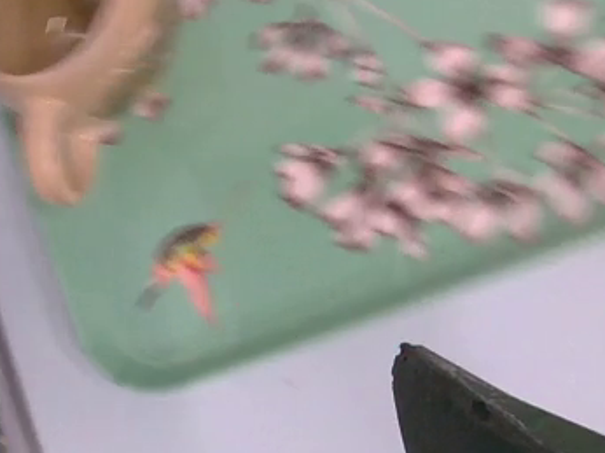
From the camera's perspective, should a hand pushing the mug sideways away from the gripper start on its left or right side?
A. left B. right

B

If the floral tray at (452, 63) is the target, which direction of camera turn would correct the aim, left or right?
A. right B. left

A

